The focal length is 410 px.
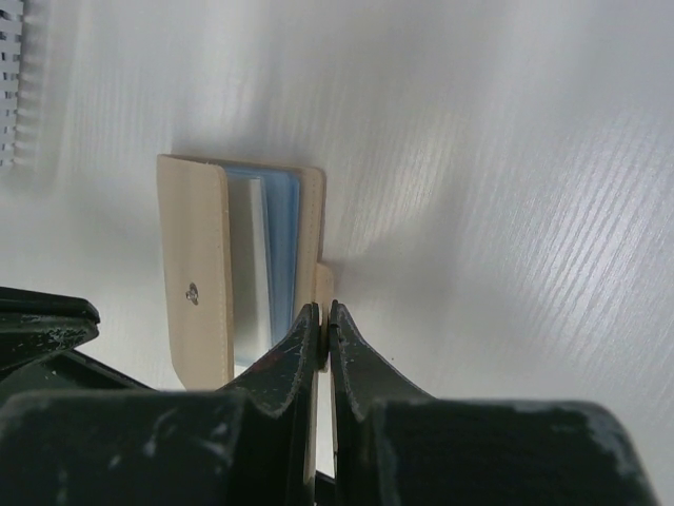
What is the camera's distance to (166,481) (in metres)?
0.029

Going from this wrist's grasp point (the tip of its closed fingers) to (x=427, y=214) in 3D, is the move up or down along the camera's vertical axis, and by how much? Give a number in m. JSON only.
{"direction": "up", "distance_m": 0.037}

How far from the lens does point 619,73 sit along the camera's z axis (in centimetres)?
13.3

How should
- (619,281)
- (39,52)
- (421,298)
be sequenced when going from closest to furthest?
(619,281) < (421,298) < (39,52)

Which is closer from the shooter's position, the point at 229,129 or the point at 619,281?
the point at 619,281

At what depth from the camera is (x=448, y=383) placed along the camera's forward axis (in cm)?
18.1

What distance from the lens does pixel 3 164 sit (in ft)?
0.771

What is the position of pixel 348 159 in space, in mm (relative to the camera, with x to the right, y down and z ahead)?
(5, -40, 172)

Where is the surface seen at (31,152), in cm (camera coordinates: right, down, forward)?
(-17.6, -6.0, 23.5)

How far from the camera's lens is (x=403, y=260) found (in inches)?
6.87

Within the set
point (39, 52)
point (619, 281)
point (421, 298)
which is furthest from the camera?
point (39, 52)

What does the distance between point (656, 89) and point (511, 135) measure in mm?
44

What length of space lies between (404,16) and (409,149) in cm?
4.8

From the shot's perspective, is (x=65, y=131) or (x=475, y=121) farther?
(x=65, y=131)

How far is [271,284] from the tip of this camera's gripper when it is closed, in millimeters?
42

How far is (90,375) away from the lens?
0.268 meters

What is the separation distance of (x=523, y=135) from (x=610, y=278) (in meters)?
0.061

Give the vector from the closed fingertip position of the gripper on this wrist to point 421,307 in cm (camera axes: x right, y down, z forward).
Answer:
(4.0, 0.2, 2.8)

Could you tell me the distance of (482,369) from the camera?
17.4 centimetres

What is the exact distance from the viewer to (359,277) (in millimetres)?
183

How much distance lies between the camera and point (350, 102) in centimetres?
16.6

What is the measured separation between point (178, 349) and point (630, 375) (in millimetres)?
188

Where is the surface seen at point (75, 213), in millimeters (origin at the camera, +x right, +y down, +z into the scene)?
(-150, -25, 235)

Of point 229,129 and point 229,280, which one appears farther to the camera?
point 229,129

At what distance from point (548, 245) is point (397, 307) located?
65 millimetres

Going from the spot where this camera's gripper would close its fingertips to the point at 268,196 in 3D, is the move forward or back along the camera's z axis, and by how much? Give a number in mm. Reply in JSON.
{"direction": "forward", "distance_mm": 25}
